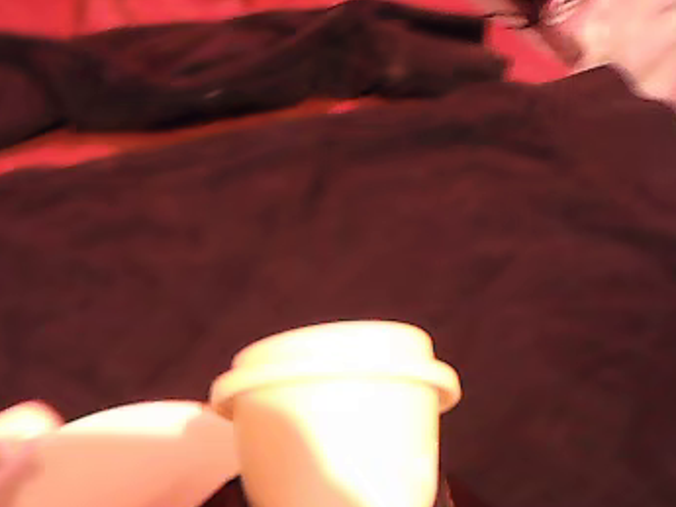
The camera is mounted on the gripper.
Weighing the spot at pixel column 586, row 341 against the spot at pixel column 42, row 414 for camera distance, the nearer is the spot at pixel column 42, row 414.
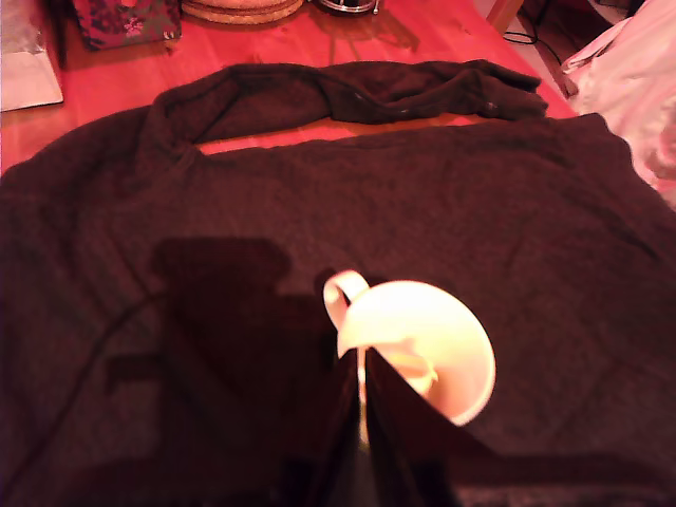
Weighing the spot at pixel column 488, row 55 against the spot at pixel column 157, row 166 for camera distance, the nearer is the spot at pixel column 157, row 166.
